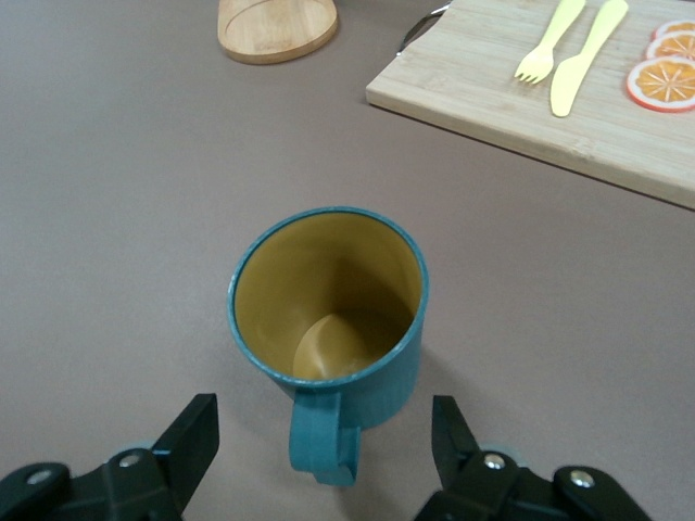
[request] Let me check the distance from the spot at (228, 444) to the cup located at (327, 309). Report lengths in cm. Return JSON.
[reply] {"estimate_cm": 9.6}
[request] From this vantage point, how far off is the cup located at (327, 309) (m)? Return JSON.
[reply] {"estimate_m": 0.266}
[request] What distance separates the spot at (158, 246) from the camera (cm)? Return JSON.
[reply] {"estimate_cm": 32.3}
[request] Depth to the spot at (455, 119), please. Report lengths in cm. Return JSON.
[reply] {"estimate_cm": 34.4}
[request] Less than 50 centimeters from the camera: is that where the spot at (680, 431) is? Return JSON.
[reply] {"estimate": true}
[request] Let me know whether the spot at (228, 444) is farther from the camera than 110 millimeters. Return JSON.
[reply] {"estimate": true}
